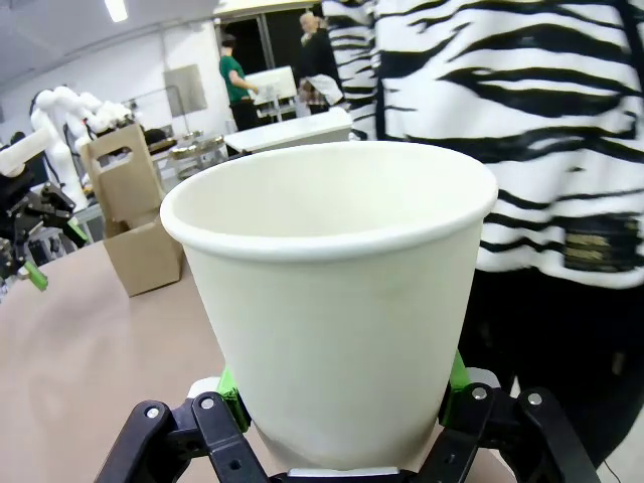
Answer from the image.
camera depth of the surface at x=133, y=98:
520.0 centimeters
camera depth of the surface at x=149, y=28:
487.1 centimeters
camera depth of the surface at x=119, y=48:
479.1 centimeters
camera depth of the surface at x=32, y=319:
46.8 centimeters
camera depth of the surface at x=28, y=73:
402.1 centimeters
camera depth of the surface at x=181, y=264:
53.2 centimeters
